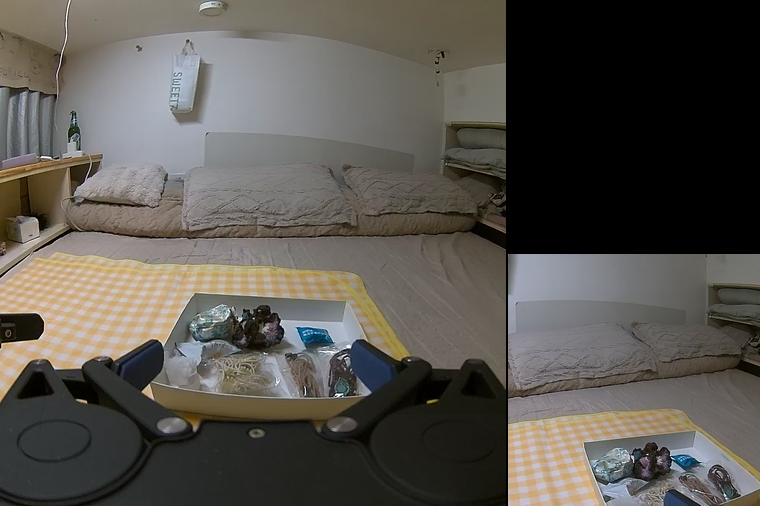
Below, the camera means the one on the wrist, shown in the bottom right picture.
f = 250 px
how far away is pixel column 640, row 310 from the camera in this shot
Close to 62.5in.
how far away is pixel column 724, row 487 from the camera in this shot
Close to 18.0in.
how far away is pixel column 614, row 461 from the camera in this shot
Close to 18.2in.
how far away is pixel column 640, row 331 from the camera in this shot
Close to 59.8in.
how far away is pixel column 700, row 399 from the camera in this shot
Close to 40.6in.
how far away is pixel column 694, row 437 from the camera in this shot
Close to 25.5in.
